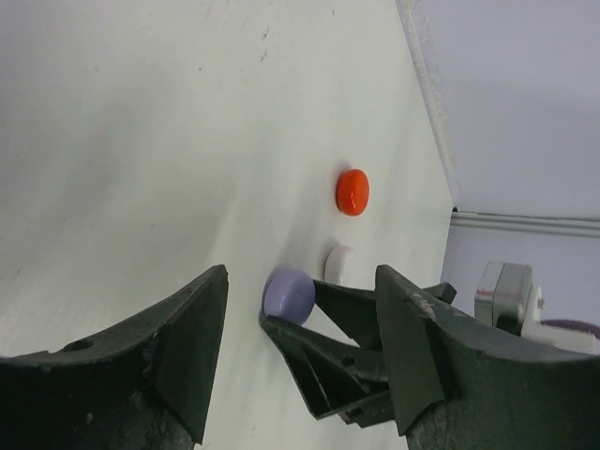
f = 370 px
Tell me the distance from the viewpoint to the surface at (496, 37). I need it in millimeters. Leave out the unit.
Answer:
473
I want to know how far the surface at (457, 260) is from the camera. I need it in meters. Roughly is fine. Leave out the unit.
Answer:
0.94
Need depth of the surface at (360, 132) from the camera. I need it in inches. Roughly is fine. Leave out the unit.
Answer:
16
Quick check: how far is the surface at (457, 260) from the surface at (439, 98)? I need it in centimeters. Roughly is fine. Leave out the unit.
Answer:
48
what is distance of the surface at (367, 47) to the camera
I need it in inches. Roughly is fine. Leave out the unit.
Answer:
16
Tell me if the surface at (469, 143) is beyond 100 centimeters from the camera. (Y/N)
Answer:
N.
